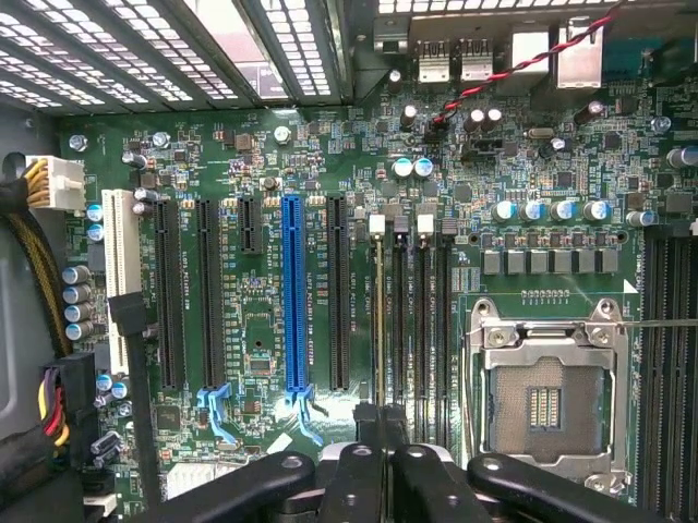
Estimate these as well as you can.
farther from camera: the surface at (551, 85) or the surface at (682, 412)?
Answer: The surface at (682, 412).
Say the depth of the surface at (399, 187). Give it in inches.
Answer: 7.8 inches.
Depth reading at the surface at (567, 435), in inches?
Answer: 7.8 inches.
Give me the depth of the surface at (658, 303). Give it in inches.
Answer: 7.6 inches.
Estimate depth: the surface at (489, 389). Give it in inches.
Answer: 7.9 inches.
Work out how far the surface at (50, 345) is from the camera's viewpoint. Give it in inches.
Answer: 8.2 inches.
